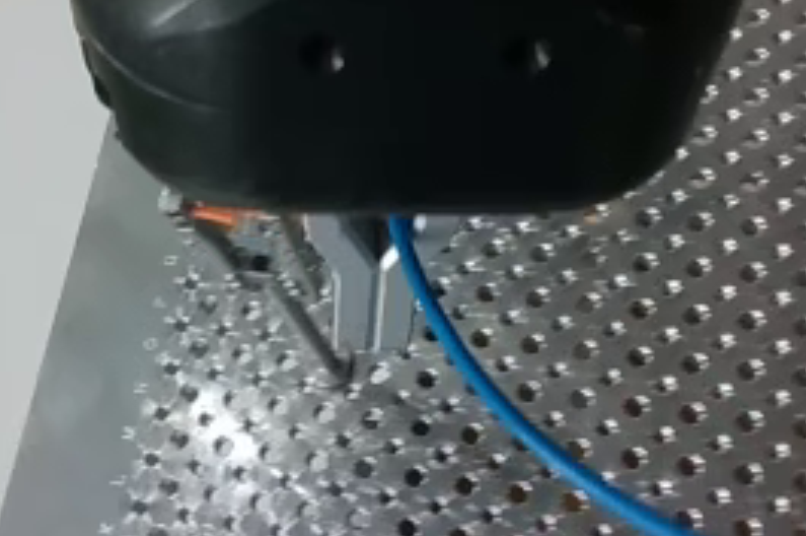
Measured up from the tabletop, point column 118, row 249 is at 0 cm.
